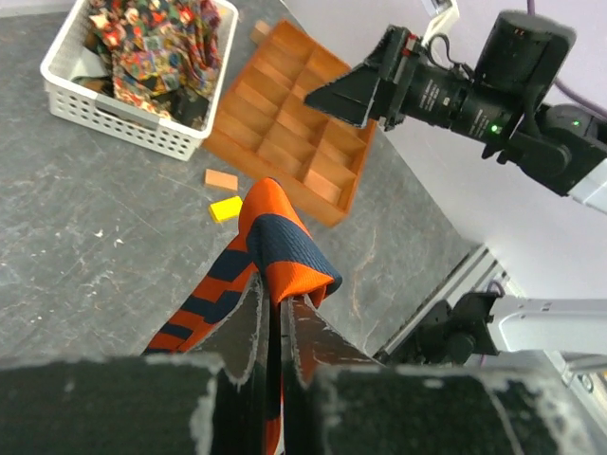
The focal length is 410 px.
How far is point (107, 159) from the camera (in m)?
0.55
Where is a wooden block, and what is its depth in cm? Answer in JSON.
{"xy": [221, 180], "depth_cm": 60.9}
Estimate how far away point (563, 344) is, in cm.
48.8
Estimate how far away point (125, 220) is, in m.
0.53
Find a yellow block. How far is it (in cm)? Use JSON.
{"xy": [224, 209], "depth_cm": 59.2}
